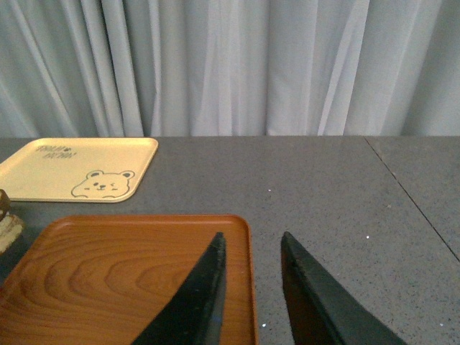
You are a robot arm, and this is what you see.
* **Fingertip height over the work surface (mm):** 237
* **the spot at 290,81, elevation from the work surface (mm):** 140
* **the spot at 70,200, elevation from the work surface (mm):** 0
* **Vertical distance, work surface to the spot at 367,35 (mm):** 228
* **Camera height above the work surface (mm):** 311
